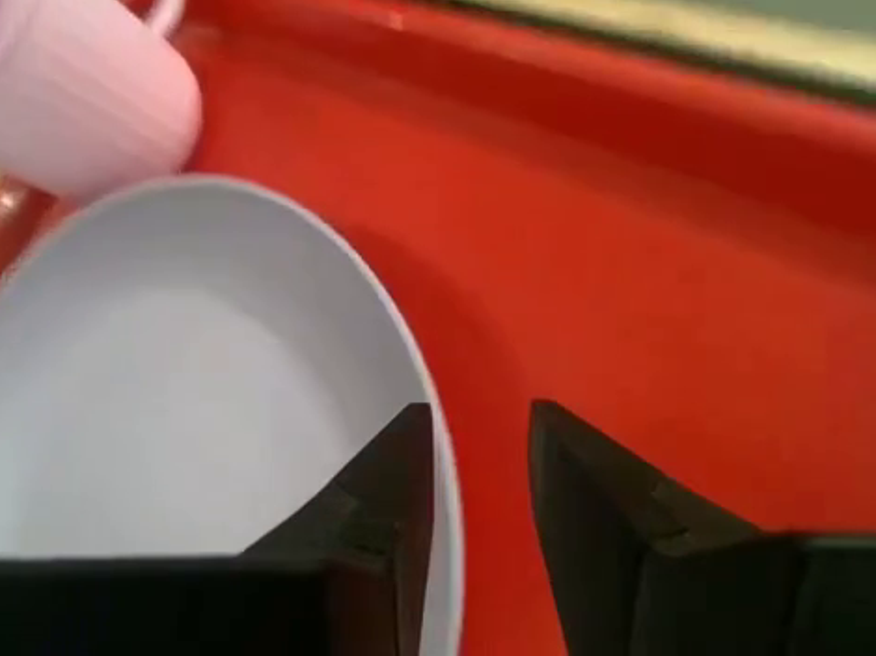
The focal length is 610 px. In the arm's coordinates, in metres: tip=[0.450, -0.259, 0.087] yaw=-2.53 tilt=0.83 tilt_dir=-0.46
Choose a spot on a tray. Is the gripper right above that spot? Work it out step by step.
Tray: pixel (683, 252)
Going straight down, the gripper lands at: (576, 467)
Offset right in the picture ≈ 0.037 m
Offset up in the picture ≈ 0.060 m
Picture right, in the arm's axes = (cos(yaw), sin(yaw)) = (cos(-2.53), sin(-2.53)) = (-0.819, -0.574)
Picture up, in the arm's axes = (-sin(yaw), cos(yaw)) = (0.574, -0.819)
Move = offset right × picture right + offset up × picture up = 0.037 × (-0.819, -0.574) + 0.060 × (0.574, -0.819) = (0.004, -0.070) m
New position = tip + move = (0.450, -0.259) + (0.004, -0.070) = (0.454, -0.329) m
Distance to move = √(0.004² + (-0.070)²) = 0.070 m
Lined up (within 0.02 m)? 0.070 ≥ 0.02, so no
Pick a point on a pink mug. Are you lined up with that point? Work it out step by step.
Pink mug: pixel (25, 75)
Going straight down, the gripper lands at: (576, 467)
Offset right in the picture ≈ -0.152 m
Offset up in the picture ≈ 0.128 m
Picture right, in the arm's axes = (cos(yaw), sin(yaw)) = (cos(-2.53), sin(-2.53)) = (-0.819, -0.574)
Picture up, in the arm's axes = (-sin(yaw), cos(yaw)) = (0.574, -0.819)
Move = offset right × picture right + offset up × picture up = -0.152 × (-0.819, -0.574) + 0.128 × (0.574, -0.819) = (0.198, -0.018) m
New position = tip + move = (0.450, -0.259) + (0.198, -0.018) = (0.648, -0.277) m
Distance to move = √(0.198² + (-0.018)²) = 0.199 m
Lined up (within 0.02 m)? 0.199 ≥ 0.02, so no
